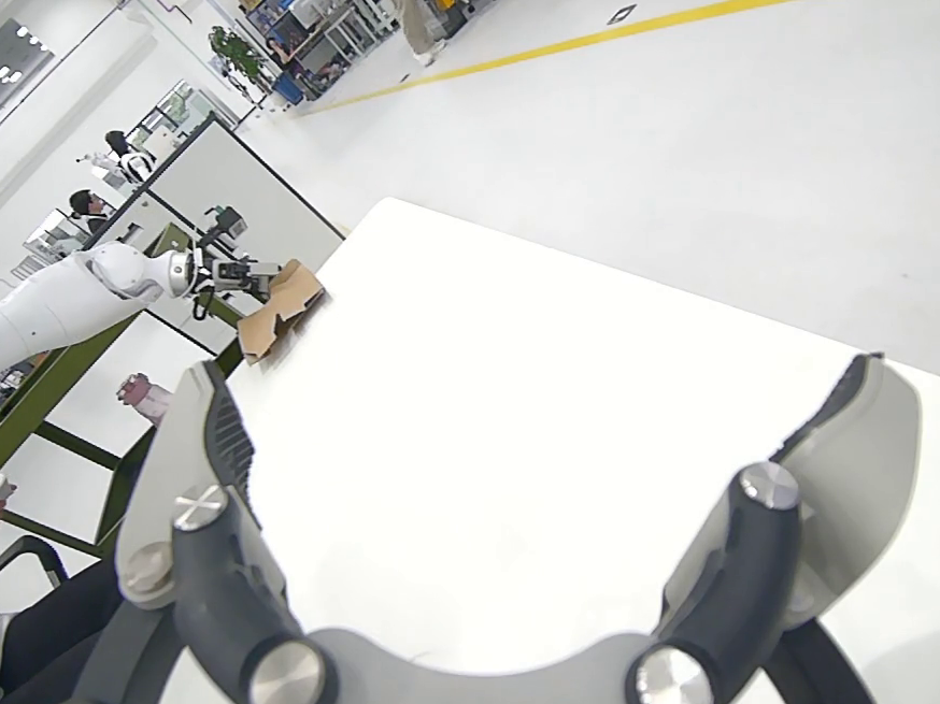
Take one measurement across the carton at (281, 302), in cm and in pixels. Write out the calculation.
Physical size ≈ 15.6 cm
Edge pixels: (241, 347), (310, 271)
Apparent size = √((310 - 241)² + (347 - 271)²) = 103 px
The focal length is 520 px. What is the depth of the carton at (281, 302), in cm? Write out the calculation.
Depth = focal length · physical size / apparent size = 520 · 15.6 / 103 = 78.8 cm
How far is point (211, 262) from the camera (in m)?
0.80
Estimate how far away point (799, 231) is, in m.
1.10
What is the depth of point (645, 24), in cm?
215.0
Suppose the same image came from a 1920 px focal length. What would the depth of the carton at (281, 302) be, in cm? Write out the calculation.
Depth = focal length · physical size / apparent size = 1920 · 15.6 / 103 = 290.8 cm
